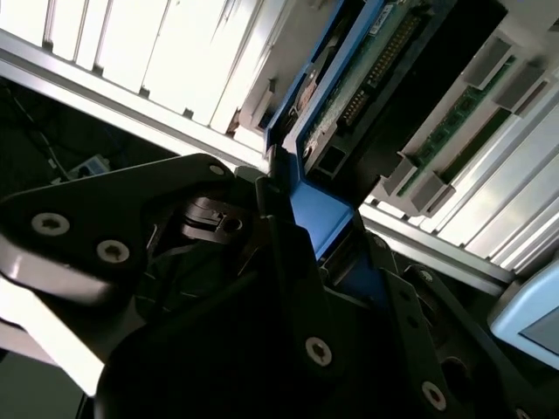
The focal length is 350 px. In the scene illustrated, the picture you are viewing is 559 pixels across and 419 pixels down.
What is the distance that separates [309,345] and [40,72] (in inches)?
12.97

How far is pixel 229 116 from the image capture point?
0.305 meters

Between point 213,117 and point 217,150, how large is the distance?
3.2 cm

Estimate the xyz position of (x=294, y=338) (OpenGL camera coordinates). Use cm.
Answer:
(0.3, -2.5, -6.5)

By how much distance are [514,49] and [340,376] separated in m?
0.292

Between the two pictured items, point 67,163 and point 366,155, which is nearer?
point 366,155

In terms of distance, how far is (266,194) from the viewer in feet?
0.370

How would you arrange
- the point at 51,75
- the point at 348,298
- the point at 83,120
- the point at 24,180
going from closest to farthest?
the point at 348,298
the point at 51,75
the point at 83,120
the point at 24,180

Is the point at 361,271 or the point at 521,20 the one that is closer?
the point at 361,271

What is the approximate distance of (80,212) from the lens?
0.072 m

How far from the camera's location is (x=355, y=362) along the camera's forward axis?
75mm

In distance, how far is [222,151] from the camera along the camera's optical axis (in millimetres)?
323

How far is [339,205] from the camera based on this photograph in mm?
124

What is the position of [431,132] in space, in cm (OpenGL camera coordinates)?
(13.6, 6.7, -30.5)

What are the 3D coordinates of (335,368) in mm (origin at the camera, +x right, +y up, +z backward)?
(11, -30, -64)

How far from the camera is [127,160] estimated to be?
1.218 m

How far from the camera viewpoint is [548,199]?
0.352 meters

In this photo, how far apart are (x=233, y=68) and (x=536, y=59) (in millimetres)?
242

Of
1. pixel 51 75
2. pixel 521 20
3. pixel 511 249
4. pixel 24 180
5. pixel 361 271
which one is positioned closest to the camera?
pixel 361 271

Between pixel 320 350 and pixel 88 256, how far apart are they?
4.7 centimetres

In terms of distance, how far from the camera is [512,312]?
0.389 meters

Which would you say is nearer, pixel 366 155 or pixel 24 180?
pixel 366 155

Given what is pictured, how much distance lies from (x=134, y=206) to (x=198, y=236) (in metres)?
0.028
